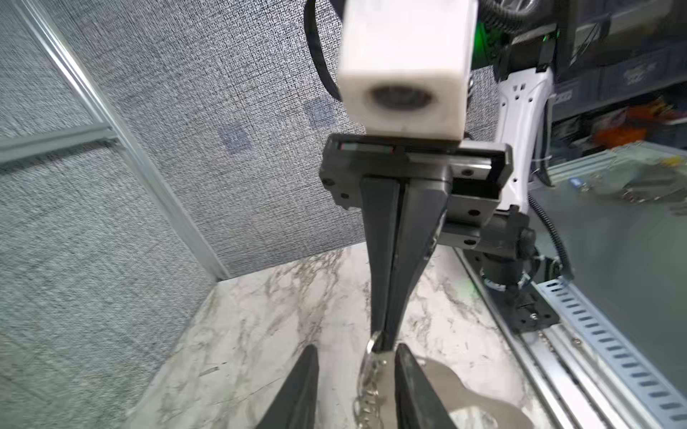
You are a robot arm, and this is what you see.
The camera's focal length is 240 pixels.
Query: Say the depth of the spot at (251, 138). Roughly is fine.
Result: Somewhere near 63 cm.
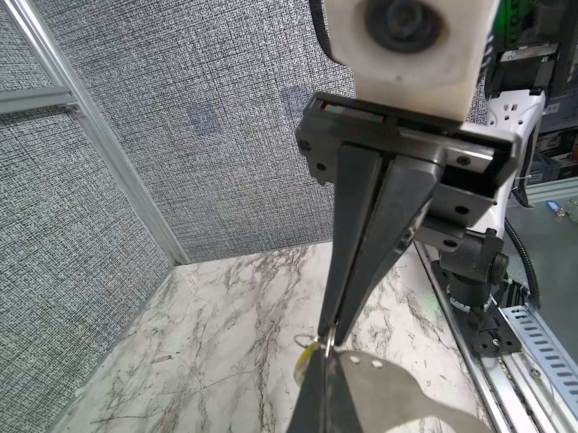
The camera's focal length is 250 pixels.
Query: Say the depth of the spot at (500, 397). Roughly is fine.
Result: Somewhere near 28 cm.
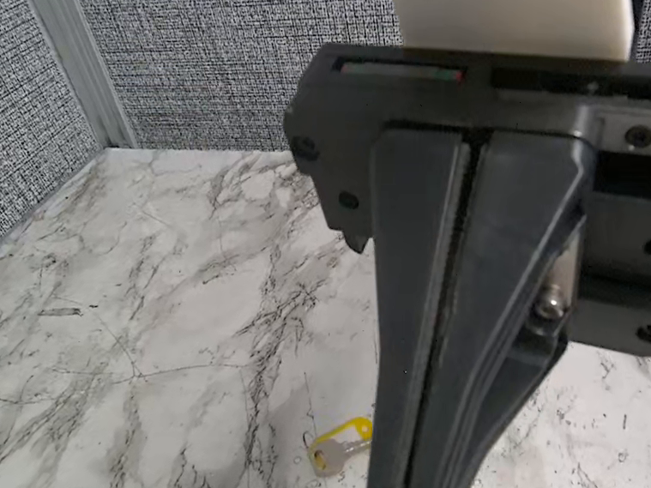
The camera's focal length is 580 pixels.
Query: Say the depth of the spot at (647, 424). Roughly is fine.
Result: Somewhere near 36 cm.
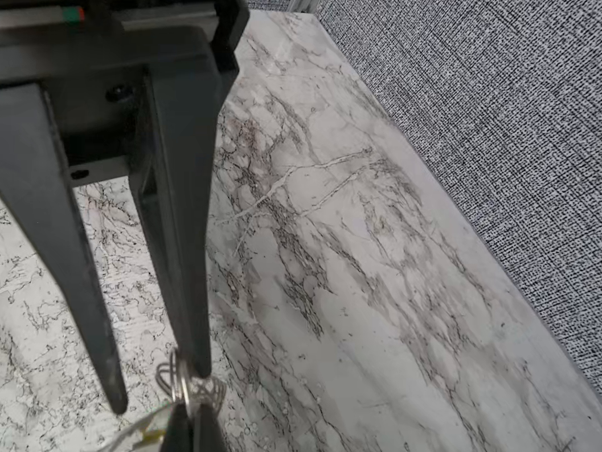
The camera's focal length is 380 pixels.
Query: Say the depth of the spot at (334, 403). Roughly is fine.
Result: Somewhere near 38 cm.
